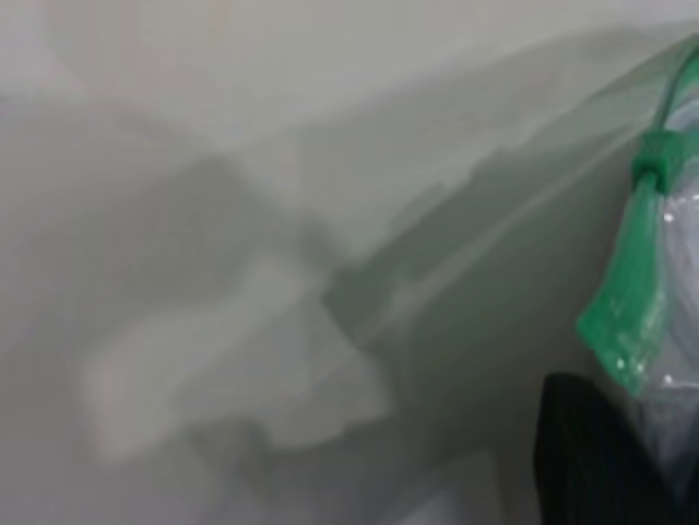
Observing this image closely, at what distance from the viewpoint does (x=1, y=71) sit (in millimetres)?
102
